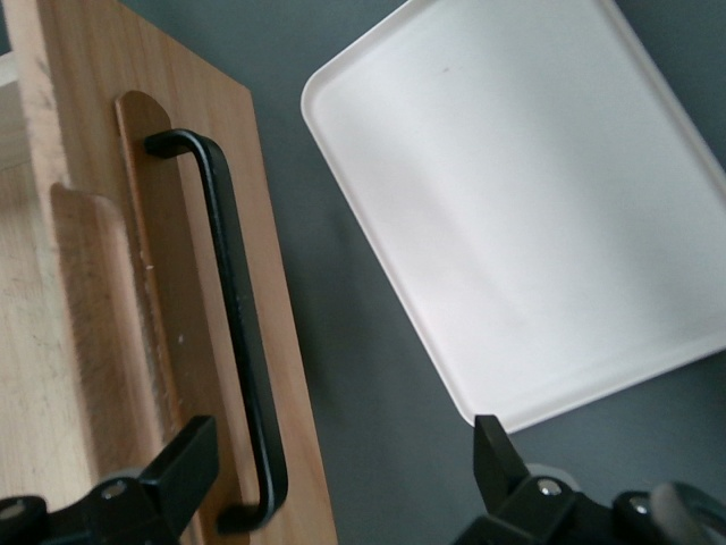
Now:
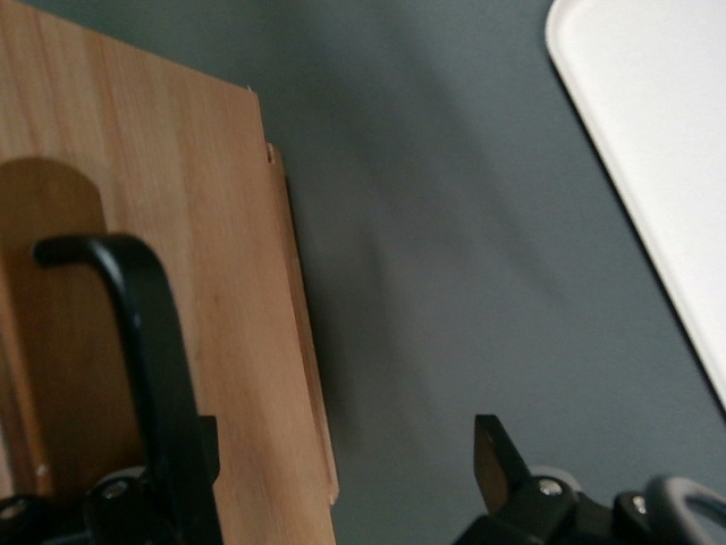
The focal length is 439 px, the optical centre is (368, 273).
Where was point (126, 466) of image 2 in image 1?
moved
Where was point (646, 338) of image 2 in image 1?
[384, 315]
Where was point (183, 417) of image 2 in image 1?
on the gripper
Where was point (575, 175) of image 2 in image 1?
[329, 202]
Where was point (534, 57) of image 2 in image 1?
[297, 125]
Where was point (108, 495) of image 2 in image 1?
on the gripper
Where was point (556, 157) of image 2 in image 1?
[316, 191]
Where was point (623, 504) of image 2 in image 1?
on the gripper
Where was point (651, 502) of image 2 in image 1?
on the gripper
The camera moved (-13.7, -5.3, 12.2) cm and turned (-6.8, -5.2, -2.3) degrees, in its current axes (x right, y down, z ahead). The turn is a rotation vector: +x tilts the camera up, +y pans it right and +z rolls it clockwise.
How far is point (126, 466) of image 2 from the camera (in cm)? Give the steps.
Match in image 1: it moved, so can't triangulate
Estimated depth ≈ 12.7 cm
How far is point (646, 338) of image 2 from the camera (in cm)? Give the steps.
Match in image 1: (384, 315)
Lens distortion: small
With the camera's turn undone = (384, 315) rotated by (6.8, 5.2, 2.3) degrees = (423, 264)
Shift in x = 423 - 646 = -223 px
Pixels from centre = 423 - 368 = 55 px
Depth = (focal length × move right - pixels from centre × move ahead) / shift = (439 × (-13.7) - 55 × 12.2) / (-223) = (-6014.3 - 671) / (-223) = -6685.3 / (-223) = 30.0 cm
